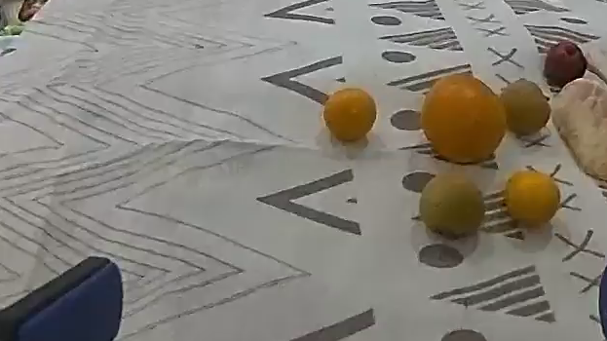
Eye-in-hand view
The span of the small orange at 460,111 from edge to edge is 4 centimeters.
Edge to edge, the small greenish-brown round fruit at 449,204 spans 3 centimeters.
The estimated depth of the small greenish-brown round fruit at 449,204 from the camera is 30 centimeters.
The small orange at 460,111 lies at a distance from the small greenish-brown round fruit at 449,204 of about 5 centimeters.
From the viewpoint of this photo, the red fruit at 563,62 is 41 centimeters away.
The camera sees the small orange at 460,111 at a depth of 33 centimeters.
